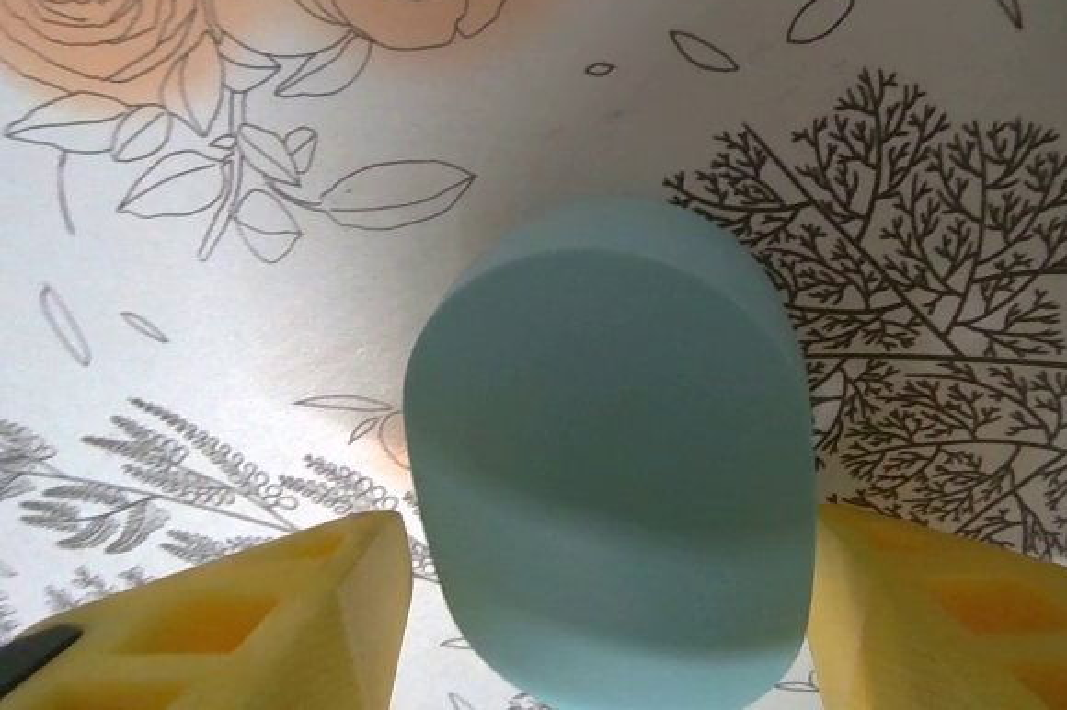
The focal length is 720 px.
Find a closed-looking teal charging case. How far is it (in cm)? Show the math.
Location: (608, 405)
Edges: (414, 472), (812, 444)
Size in the image = sqrt((812 - 414)**2 + (472 - 444)**2) = 399 px
Real size ~ 4.3 cm
Distance from the camera = focal length * real size / size in the image = 720 * 4.3 / 399 = 7.8 cm
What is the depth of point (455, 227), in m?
0.089
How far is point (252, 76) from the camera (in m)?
0.086
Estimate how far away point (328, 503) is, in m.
0.110
